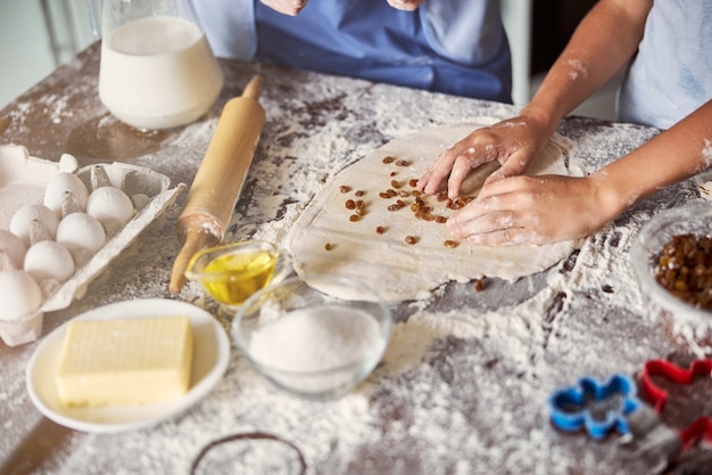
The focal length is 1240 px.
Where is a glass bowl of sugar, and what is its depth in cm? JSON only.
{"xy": [314, 334], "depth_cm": 110.8}
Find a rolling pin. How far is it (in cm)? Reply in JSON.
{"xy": [218, 179], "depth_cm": 134.6}
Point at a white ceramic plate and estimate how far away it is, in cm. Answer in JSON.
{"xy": [130, 415], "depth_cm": 108.9}
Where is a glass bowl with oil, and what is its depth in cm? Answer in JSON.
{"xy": [238, 270], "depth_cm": 121.3}
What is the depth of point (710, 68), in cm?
145.9
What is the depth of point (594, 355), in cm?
114.0
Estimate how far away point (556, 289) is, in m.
1.22
